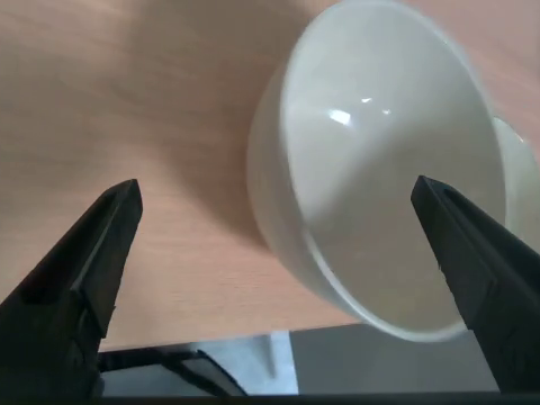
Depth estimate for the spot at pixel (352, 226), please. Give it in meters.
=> About 0.203 meters
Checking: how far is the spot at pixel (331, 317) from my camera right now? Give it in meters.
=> About 0.201 meters
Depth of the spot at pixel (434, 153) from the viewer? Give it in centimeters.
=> About 20.2 centimeters
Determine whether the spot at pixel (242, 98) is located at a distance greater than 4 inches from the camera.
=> Yep
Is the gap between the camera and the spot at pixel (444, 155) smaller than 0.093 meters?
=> Nope
